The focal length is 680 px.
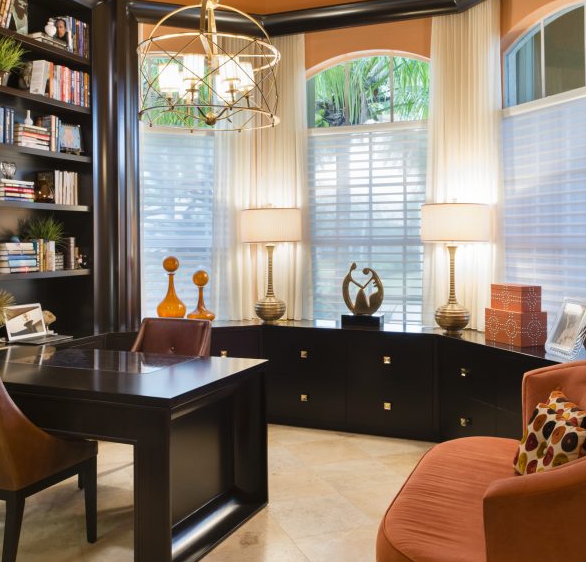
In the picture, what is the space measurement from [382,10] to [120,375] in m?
3.32

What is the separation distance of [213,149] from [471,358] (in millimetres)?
2601

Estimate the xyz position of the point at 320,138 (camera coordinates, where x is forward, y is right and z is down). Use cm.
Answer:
(533, 22, -112)

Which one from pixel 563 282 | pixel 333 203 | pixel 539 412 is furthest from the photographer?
pixel 333 203

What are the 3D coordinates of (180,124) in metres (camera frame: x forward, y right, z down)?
(5.35, -0.87, -1.22)

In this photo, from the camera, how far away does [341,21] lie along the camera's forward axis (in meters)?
5.05

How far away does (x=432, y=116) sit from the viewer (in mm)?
4778

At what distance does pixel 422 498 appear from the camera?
2.32 metres

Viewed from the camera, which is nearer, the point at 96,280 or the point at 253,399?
the point at 253,399

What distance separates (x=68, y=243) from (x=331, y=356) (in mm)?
1936

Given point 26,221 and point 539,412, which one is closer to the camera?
point 539,412

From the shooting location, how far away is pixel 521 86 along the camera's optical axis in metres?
4.44

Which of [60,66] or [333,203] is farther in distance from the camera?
[333,203]

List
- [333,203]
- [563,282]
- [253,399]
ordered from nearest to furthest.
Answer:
[253,399]
[563,282]
[333,203]

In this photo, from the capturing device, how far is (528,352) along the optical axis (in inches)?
142

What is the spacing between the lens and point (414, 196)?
5026 mm

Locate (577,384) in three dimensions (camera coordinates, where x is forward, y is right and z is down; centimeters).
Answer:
(269, 115, 42)

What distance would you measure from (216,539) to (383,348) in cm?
198

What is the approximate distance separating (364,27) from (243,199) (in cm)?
158

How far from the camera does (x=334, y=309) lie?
17.5 ft

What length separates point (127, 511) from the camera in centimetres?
335

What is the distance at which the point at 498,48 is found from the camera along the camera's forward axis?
176 inches

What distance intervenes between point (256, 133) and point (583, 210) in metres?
2.55
